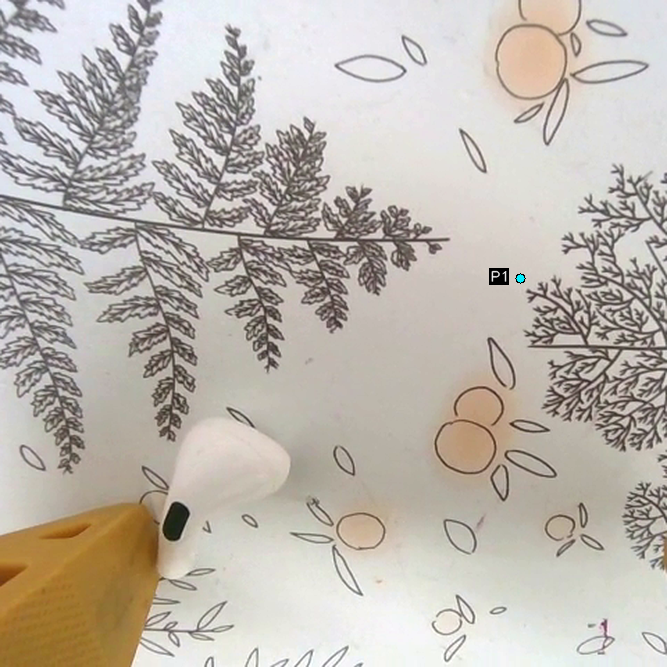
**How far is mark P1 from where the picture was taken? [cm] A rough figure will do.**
roughly 8 cm

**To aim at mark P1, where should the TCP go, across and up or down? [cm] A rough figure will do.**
2 cm right and 4 cm up

